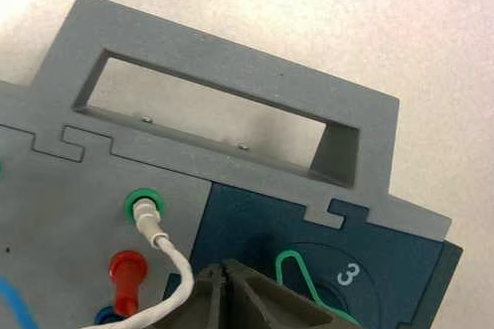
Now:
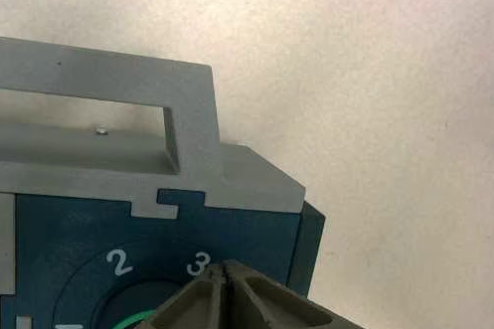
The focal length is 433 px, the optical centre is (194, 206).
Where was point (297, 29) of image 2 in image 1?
[419, 86]
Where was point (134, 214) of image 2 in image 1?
[305, 218]
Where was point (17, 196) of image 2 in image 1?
[213, 184]
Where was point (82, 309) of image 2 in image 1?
hidden
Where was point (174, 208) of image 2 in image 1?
[340, 218]
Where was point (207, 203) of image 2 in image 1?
[368, 219]
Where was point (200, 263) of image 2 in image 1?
[350, 274]
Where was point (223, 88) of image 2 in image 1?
hidden
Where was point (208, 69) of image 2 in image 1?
[397, 101]
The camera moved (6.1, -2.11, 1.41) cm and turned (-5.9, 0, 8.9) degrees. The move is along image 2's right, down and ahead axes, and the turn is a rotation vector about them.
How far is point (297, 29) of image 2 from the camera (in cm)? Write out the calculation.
Same point in image 1: (419, 86)
Lens distortion: small
Without the rotation = (419, 86) rotated by (5.9, 0, -8.9) degrees = (402, 1)
Shift in x = 402 - 297 = 105 px
Pixels from centre = 402 - 194 = 208 px
Depth = (focal length * move right - pixels from centre * move ahead) / shift = (433 * 6.1 - 208 * 1.41) / 105 = (2641.3 - 293.28) / 105 = 2348.02 / 105 = 22.4 cm
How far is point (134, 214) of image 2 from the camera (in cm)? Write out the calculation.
Same point in image 1: (305, 218)
Lens distortion: small
Without the rotation = (305, 218) rotated by (5.9, 0, -8.9) degrees = (303, 156)
Shift in x = 303 - 134 = 169 px
Pixels from centre = 303 - 194 = 109 px
Depth = (focal length * move right - pixels from centre * move ahead) / shift = (433 * 6.1 - 109 * 1.41) / 169 = (2641.3 - 153.69) / 169 = 2487.61 / 169 = 14.7 cm
